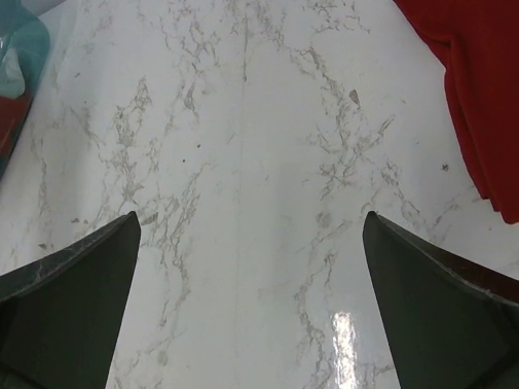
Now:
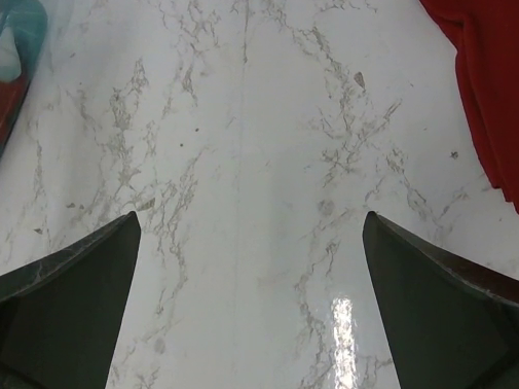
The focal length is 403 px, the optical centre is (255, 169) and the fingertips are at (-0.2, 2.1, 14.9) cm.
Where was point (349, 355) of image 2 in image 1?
[348, 363]
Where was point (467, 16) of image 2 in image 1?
[454, 37]
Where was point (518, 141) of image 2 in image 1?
[503, 153]
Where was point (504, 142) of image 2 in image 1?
[490, 155]
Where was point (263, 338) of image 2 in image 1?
[264, 347]
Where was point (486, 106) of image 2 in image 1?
[473, 121]
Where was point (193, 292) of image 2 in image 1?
[196, 304]
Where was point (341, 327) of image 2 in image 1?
[340, 336]
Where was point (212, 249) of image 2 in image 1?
[214, 262]
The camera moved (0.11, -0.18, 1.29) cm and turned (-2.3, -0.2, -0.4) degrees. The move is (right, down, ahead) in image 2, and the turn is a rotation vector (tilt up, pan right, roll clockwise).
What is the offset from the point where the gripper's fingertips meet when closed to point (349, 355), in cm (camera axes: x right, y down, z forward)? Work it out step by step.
Match in image 1: (348, 363)
Lens distortion: small
With the camera's turn undone = (348, 363) rotated by (2.3, 0.2, 0.4) degrees = (346, 344)
Shift in y = 344 - 355 = -11 px
Pixels from centre = 344 - 169 = 175 px
Depth = (focal length × move down - pixels from centre × move ahead) / shift = (403 × (-0.18) - 175 × 1.29) / (-11) = (-72.54 - 225.75) / (-11) = -298.29 / (-11) = 27.1 cm
Right of the camera = (x - centre x) × depth / focal length = (349 - 255) × 27.1 / 403 = 6.3 cm
Down from the camera = (y - centre y) × depth / focal length = (355 - 169) × 27.1 / 403 = 12.5 cm
Offset = (right, down, depth) - fingertips = (6.3, 12.5, 27.1) - (-0.2, 2.1, 14.9) = (6.5, 10.4, 12.2) cm
Between the fingers? no
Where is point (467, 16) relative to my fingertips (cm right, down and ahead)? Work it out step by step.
Match in image 1: (454, 37)
Lens distortion: small
With the camera's turn undone = (454, 37) rotated by (2.3, 0.2, 0.4) degrees = (460, 20)
Shift in x = 460 - 467 = -7 px, too small to triangulate
Depth by eye ≈ 26.2 cm
Right of the camera ≈ 14.0 cm
Down from the camera ≈ -10.0 cm
Offset = (right, down, depth) - fingertips = (14.0, -10.0, 26.2) - (-0.2, 2.1, 14.9) = (14.2, -12.1, 11.3) cm
Between the fingers? no
